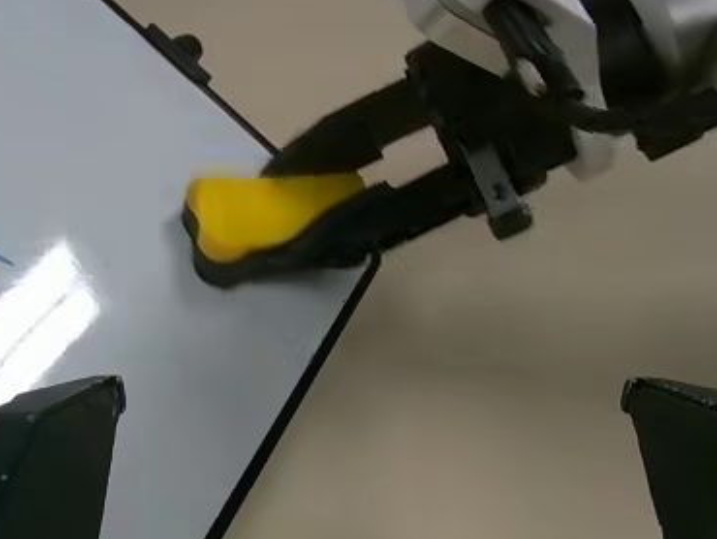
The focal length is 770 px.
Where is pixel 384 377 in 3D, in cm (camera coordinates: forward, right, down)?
(30.3, 1.0, 4.3)

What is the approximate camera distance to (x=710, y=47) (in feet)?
0.76

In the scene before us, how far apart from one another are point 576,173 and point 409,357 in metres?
0.10

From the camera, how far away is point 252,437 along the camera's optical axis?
0.24 metres

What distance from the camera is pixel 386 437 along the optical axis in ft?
0.92

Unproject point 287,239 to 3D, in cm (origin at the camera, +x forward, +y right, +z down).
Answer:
(26.0, -2.4, -1.0)

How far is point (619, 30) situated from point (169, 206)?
6.00 inches

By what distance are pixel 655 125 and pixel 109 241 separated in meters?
0.17

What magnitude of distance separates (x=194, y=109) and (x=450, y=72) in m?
0.11

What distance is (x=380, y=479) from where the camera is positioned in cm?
26.6

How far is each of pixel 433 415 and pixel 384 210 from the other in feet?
0.28

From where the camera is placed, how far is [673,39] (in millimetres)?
228

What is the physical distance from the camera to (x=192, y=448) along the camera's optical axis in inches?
8.85

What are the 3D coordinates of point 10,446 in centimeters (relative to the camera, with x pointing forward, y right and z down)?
(6.8, -3.2, 1.6)

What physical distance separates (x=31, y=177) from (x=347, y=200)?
0.10 m

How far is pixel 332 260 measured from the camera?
267 millimetres

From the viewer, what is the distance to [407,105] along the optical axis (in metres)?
0.26

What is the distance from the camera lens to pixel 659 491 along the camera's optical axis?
0.315 feet
